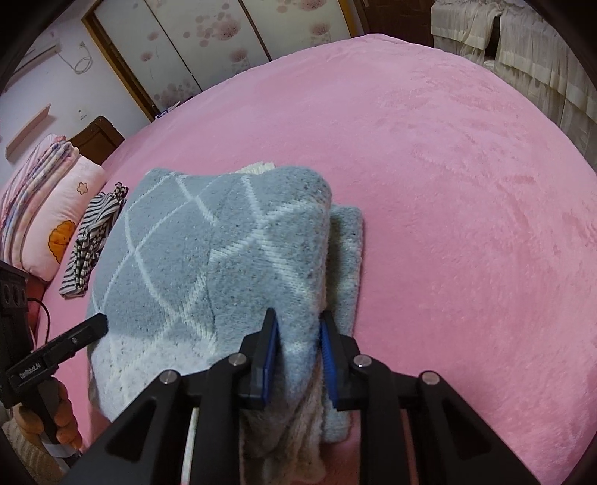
deeper of point (x=202, y=128) and point (x=469, y=258) ... point (x=202, y=128)
depth to point (x=258, y=272) ... 11.9 cm
point (x=358, y=112) distance from viewpoint ... 23.9 cm
farther from lens, point (x=407, y=190) or point (x=300, y=400) ... point (x=407, y=190)
distance from camera to point (x=382, y=193) ... 16.2 cm
